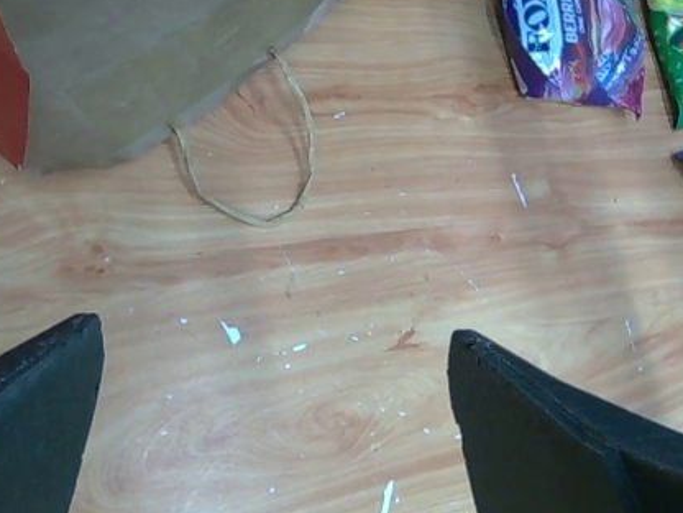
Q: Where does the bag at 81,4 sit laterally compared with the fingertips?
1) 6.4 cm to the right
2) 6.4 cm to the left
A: 2)
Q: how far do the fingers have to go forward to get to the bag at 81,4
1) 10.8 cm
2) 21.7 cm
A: 1)
